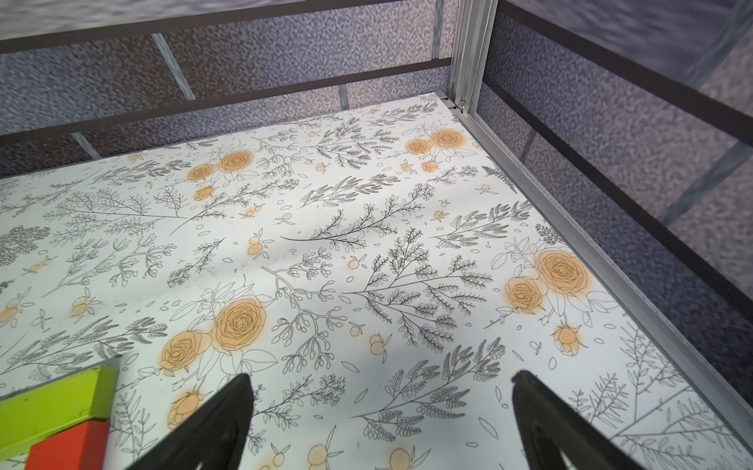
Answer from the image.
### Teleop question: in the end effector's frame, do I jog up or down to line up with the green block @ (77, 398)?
down

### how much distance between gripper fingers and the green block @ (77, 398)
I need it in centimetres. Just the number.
19.9

